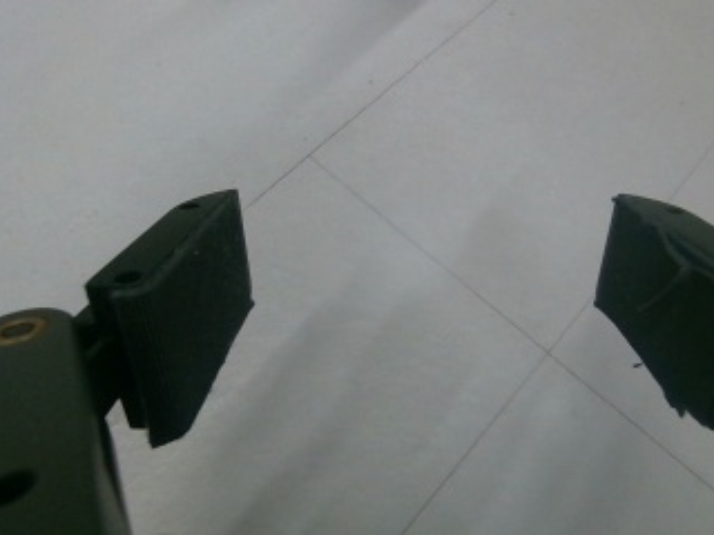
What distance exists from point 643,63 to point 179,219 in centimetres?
16.0

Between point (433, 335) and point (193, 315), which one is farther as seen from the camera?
point (433, 335)

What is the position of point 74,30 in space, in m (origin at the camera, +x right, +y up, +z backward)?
(-0.102, 0.086, -0.182)

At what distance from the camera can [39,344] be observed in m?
0.07

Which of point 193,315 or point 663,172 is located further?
point 663,172

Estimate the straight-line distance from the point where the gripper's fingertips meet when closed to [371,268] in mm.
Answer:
31

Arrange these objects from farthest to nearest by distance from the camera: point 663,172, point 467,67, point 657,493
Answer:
point 467,67, point 663,172, point 657,493

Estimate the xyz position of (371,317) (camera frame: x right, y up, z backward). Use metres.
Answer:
(0.004, -0.014, -0.131)

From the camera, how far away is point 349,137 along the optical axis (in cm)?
15.5

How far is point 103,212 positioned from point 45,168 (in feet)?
0.09

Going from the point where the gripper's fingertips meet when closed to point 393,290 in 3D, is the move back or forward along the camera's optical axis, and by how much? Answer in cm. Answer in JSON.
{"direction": "forward", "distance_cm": 2.7}

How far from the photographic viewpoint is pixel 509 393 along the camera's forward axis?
0.396 feet

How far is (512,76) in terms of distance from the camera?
0.16 meters

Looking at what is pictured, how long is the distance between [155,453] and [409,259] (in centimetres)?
8.2

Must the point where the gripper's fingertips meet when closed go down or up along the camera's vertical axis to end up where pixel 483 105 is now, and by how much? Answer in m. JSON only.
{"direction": "up", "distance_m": 0.049}

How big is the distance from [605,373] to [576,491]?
0.099 feet

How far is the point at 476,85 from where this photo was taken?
0.16 metres

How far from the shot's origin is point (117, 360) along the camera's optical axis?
0.08 m

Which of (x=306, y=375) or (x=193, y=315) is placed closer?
(x=193, y=315)

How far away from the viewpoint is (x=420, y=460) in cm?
11.6

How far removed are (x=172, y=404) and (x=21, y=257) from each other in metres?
0.10

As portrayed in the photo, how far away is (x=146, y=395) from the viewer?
0.261 feet

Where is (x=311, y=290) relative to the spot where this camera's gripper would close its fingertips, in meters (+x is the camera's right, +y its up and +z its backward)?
(-0.025, -0.011, -0.029)

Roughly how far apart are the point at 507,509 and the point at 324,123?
123mm

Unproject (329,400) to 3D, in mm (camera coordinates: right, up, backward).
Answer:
(-7, -34, -124)

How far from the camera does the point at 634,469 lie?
112 mm

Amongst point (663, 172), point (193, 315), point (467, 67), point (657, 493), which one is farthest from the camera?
point (467, 67)
